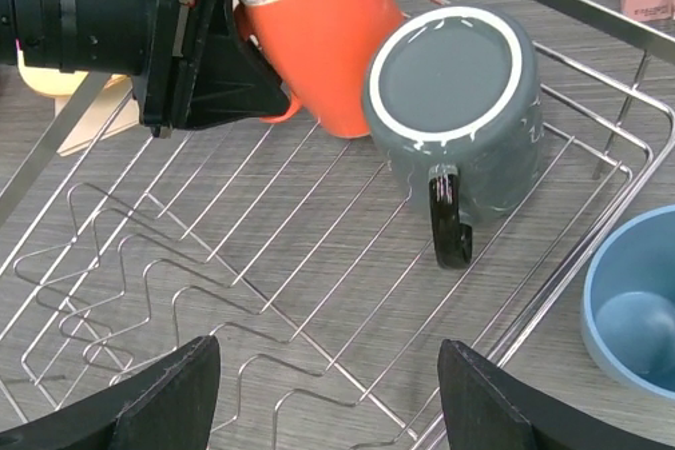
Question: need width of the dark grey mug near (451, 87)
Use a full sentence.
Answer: The dark grey mug near (451, 87) measures 7.4 cm across.

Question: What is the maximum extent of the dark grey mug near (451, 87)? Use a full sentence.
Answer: The real-world length of the dark grey mug near (451, 87) comes to approximately 11.5 cm.

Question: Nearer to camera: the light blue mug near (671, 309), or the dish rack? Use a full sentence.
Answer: Of the two, the light blue mug near (671, 309) and the dish rack, the one nearest the camera is the light blue mug.

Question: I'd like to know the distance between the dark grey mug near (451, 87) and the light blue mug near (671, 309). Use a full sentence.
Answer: The direct distance between the dark grey mug near (451, 87) and the light blue mug near (671, 309) works out to 17.6 cm.

